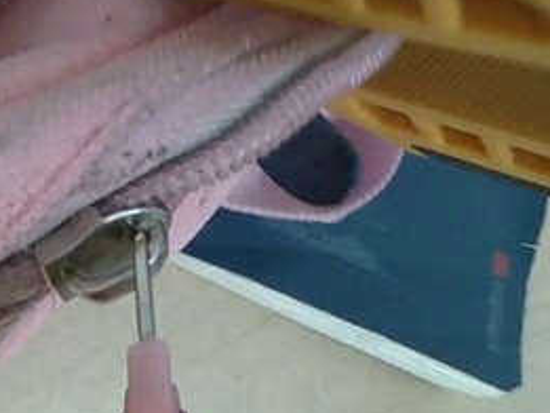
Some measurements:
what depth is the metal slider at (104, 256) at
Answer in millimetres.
about 84 millimetres
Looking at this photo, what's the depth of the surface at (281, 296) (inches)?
about 8.3 inches
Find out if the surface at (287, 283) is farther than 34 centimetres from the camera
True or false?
false
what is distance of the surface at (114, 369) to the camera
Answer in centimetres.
about 19.4 centimetres
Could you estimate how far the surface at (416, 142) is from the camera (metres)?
about 0.127 metres
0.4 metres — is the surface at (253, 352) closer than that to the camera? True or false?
true
